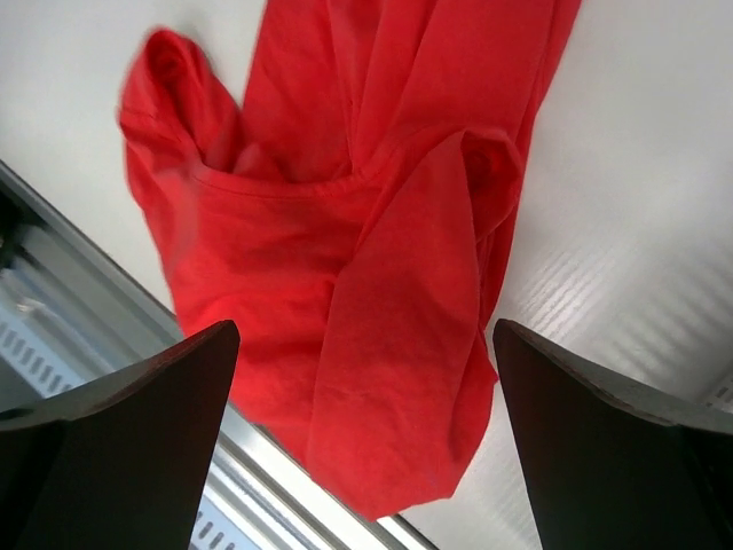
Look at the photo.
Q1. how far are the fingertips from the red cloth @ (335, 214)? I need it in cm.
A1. 11.9

